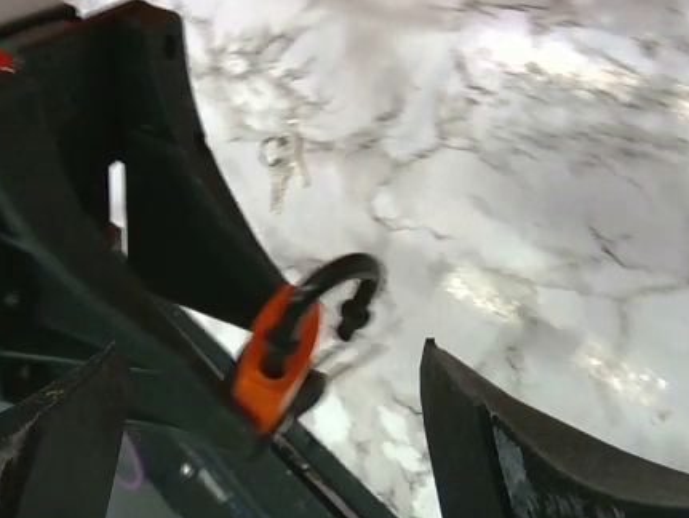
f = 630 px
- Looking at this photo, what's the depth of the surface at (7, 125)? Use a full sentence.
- The camera's distance to the surface at (7, 125) comes out to 13.6 cm.
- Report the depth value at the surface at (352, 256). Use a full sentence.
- As far as I can tell, the surface at (352, 256) is 16.6 cm from the camera.
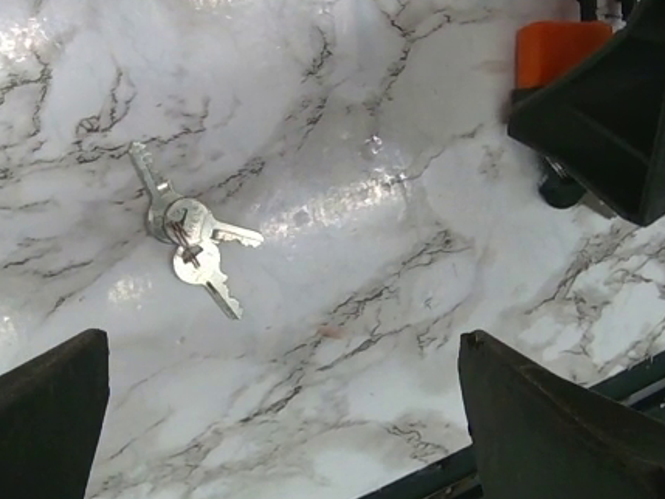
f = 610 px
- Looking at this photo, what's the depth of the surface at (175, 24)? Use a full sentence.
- The camera's distance to the surface at (175, 24) comes out to 21.6 cm.
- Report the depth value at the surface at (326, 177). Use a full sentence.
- As far as I can tell, the surface at (326, 177) is 25.1 cm from the camera.
